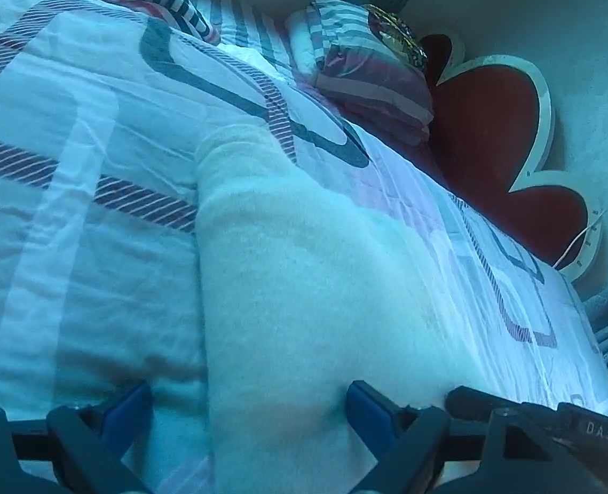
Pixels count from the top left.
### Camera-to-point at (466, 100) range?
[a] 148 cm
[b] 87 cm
a

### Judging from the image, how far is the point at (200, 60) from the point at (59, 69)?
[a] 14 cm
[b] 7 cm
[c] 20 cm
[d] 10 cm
a

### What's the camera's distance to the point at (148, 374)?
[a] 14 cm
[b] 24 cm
a

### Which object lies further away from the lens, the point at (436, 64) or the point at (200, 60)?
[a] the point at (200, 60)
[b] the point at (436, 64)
b

